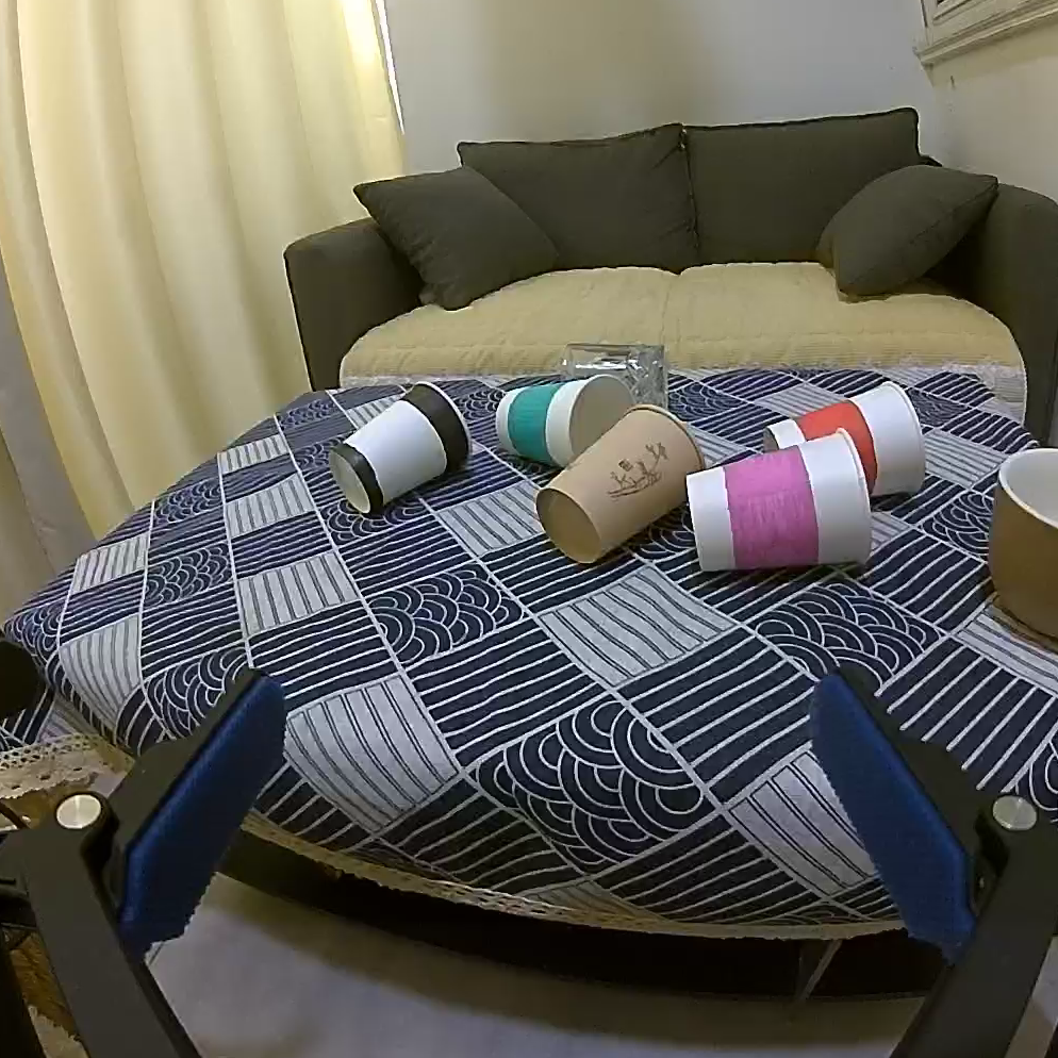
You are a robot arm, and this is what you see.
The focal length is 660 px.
Putting the brown cup at (x=618, y=480) into the spot the pink cup at (x=780, y=517) currently occupies means moving it which way in the image, right or left?
right
If this photo were rotated 90 degrees clockwise, would the pink cup at (x=780, y=517) be above or below the brown cup at (x=618, y=480)?
below
